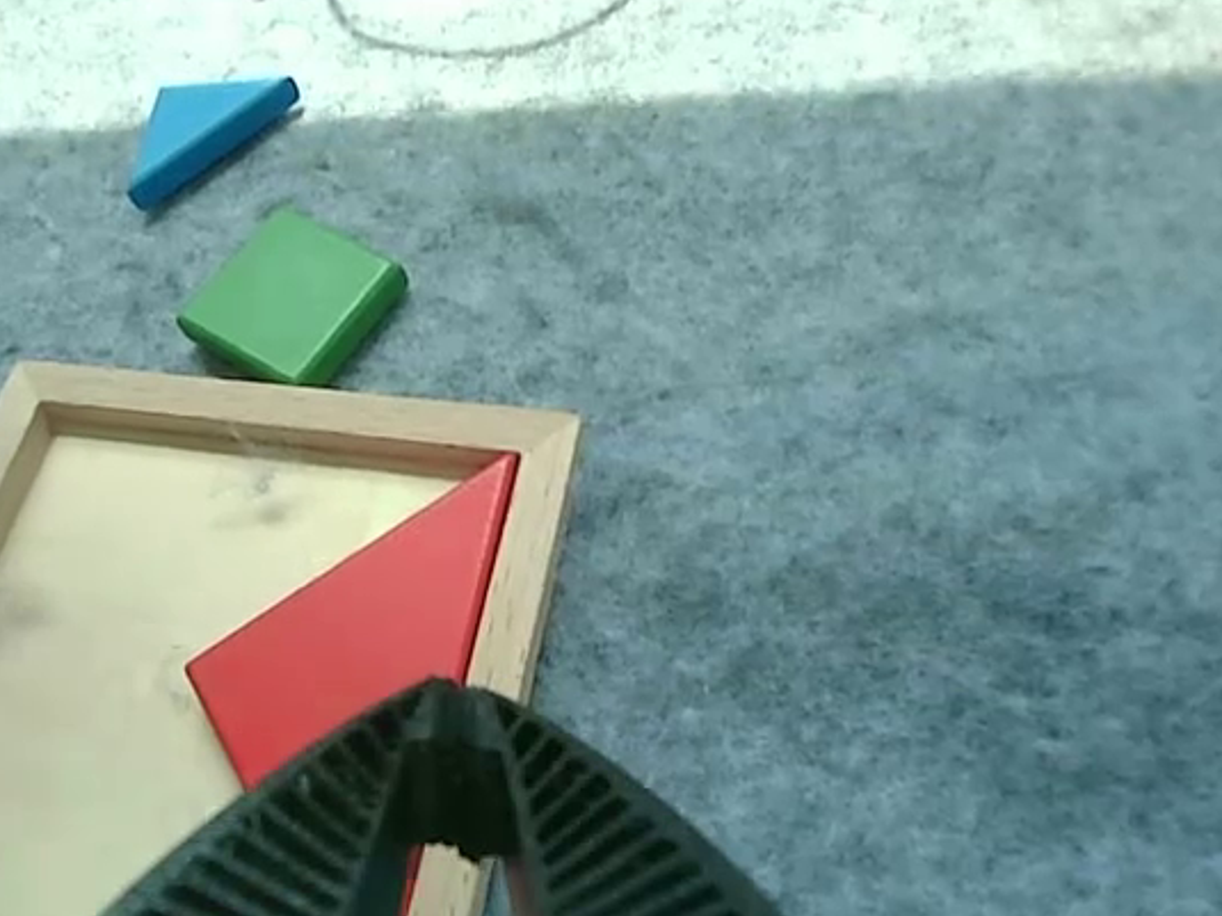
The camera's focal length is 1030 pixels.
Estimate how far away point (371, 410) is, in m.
0.193
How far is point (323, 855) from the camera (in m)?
0.094
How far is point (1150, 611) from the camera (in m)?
0.162
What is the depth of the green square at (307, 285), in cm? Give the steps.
Actual size ≈ 3.6 cm
Endpoints: (238, 367), (347, 238)
Size in pixels = √((347 − 238)² + (367 − 238)²) = 169 px
Distance from the camera = focal length × actual size / size in pixels = 1030 × 3.6 / 169 = 21.9 cm
